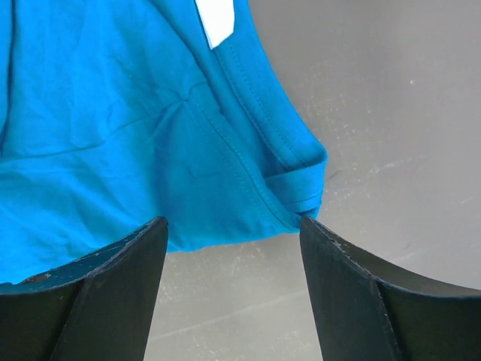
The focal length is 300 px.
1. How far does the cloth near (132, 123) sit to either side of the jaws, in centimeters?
4.6 centimeters left
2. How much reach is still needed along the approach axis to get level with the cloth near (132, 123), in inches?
about 1.1 inches
